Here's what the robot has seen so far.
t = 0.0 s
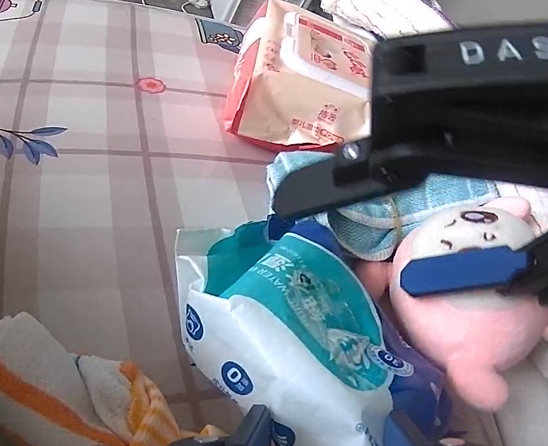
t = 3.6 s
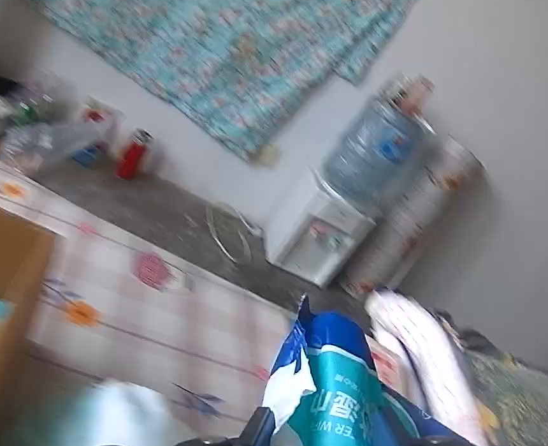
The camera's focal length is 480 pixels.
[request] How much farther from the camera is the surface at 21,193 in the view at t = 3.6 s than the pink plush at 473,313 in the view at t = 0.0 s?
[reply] 377 millimetres.
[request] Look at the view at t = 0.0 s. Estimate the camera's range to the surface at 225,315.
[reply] 174 millimetres.
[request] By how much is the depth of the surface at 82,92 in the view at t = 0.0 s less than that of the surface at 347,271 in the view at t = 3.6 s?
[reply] 1657 millimetres.
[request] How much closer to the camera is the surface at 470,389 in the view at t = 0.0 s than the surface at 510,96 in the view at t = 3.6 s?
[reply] 1599 millimetres.
